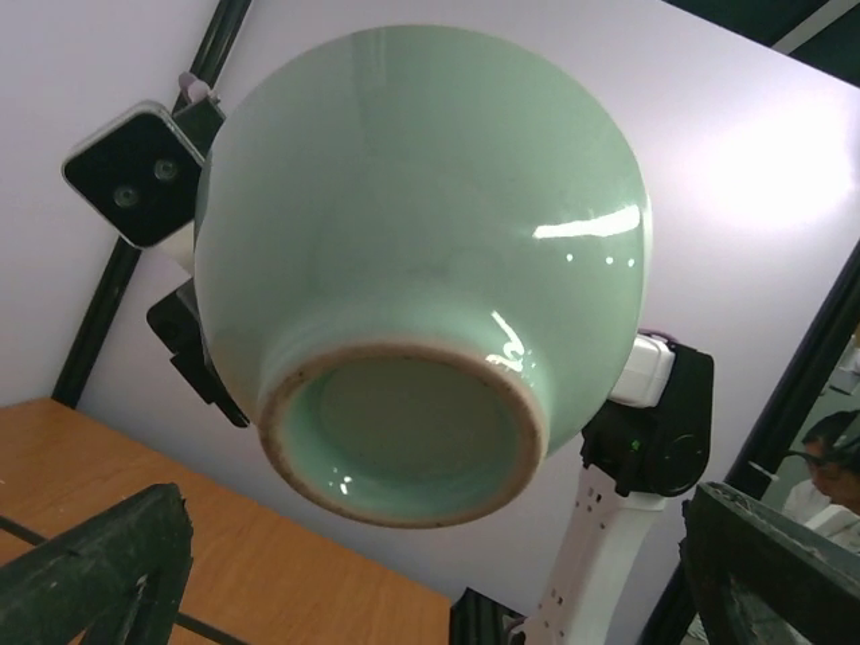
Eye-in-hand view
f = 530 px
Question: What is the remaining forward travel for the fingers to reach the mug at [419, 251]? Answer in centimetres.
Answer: roughly 1.4 centimetres

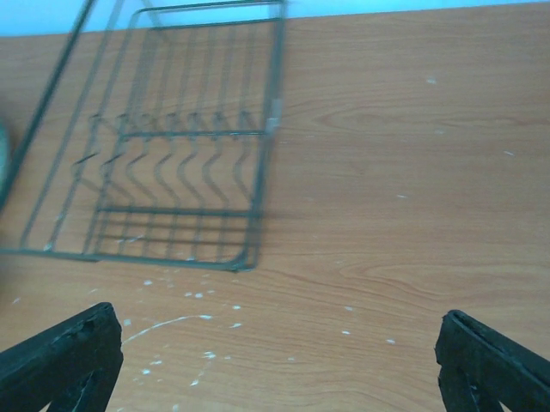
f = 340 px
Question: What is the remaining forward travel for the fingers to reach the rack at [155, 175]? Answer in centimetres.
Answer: roughly 33.3 centimetres

